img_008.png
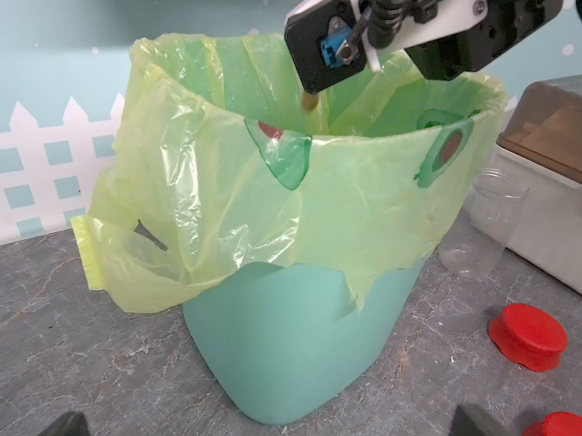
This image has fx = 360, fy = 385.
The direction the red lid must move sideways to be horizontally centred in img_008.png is left.
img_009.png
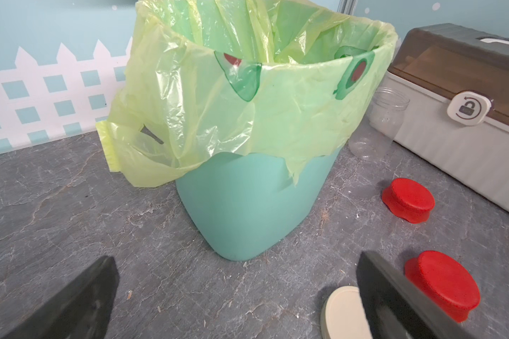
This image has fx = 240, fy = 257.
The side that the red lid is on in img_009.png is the right.
